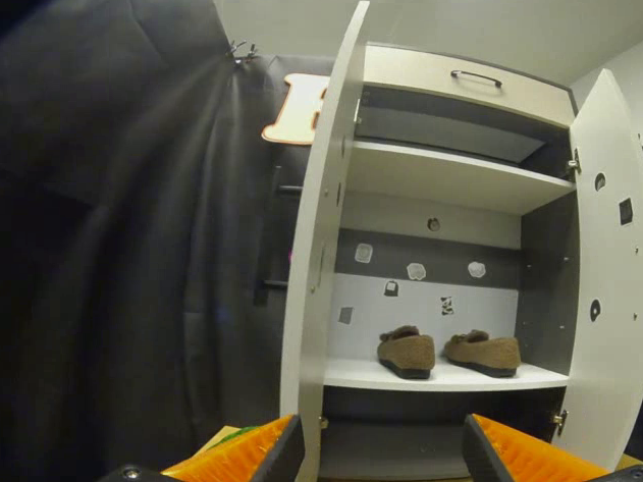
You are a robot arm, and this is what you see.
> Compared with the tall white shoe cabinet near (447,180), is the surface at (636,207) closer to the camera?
Yes
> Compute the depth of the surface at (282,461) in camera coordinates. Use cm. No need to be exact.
Approx. 10 centimetres
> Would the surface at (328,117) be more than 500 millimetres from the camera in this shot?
No
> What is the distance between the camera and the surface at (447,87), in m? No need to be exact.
Approx. 0.57 metres
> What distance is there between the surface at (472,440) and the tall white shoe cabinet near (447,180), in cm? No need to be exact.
Approx. 62 centimetres
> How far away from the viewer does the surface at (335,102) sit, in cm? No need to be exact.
Approx. 28 centimetres
